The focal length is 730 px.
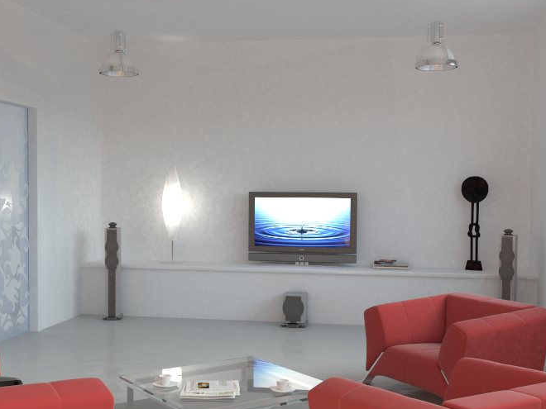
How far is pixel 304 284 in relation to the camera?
878 centimetres

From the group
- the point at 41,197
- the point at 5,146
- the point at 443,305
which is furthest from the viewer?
the point at 41,197

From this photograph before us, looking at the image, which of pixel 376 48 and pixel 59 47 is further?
pixel 376 48

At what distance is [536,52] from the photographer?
8.66m

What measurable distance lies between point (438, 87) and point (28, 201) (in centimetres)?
502

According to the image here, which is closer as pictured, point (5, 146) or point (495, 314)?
point (495, 314)

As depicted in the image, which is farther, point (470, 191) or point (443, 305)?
point (470, 191)

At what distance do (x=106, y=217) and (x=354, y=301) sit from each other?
11.6ft

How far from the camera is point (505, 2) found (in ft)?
24.3

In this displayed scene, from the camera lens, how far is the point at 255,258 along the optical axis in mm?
9238

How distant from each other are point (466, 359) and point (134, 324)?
5385 millimetres

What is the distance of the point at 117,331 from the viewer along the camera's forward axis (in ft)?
26.7

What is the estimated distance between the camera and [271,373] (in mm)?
5175

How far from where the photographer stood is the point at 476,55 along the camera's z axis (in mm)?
8965

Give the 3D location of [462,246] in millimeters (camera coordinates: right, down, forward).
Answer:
(2332, 521, 9033)

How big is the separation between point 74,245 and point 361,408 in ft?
21.4

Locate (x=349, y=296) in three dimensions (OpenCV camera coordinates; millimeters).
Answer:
(908, 1091, 8682)

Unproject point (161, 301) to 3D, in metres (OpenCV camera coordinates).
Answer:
(-1.38, 1.21, 9.09)

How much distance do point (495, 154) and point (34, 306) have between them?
5.70 metres

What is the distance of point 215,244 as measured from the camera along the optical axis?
31.4 ft

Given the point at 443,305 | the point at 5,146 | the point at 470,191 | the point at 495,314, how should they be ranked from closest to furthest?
the point at 495,314, the point at 443,305, the point at 5,146, the point at 470,191

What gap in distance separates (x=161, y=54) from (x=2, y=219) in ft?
10.7

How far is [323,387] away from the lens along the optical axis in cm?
346
